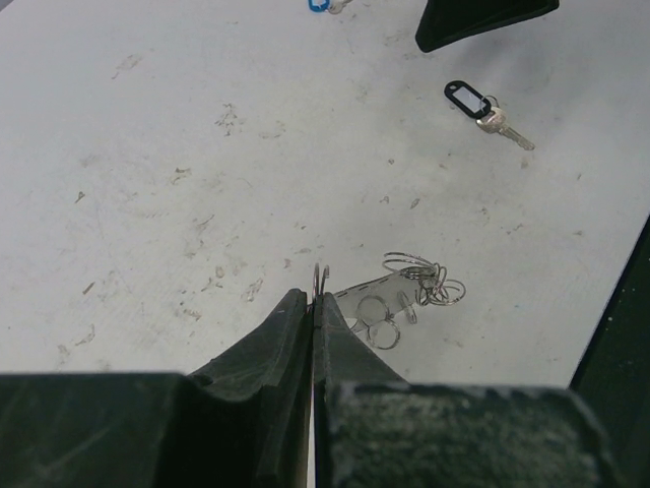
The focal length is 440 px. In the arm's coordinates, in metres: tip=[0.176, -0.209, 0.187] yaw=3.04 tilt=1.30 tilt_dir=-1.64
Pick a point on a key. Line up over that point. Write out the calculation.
Key: at (493, 124)
Spot straight below the gripper: (347, 375)
Offset right in the image ≈ 0.127 m
Offset up in the image ≈ 0.208 m
Image right, in the arm's axes = (cos(yaw), sin(yaw)) = (cos(3.04), sin(3.04)) = (-0.995, 0.101)
Image up, in the arm's axes = (-sin(yaw), cos(yaw)) = (-0.101, -0.995)
Move = offset right * image right + offset up * image up = 0.127 * (-0.995, 0.101) + 0.208 * (-0.101, -0.995) = (-0.147, -0.194) m
Target = tip + move = (0.176, -0.209) + (-0.147, -0.194) = (0.029, -0.403) m
Length of the move = sqrt((-0.147)^2 + (-0.194)^2) = 0.243 m
Lined up already (within 0.02 m)? 0.243 >= 0.02, so no
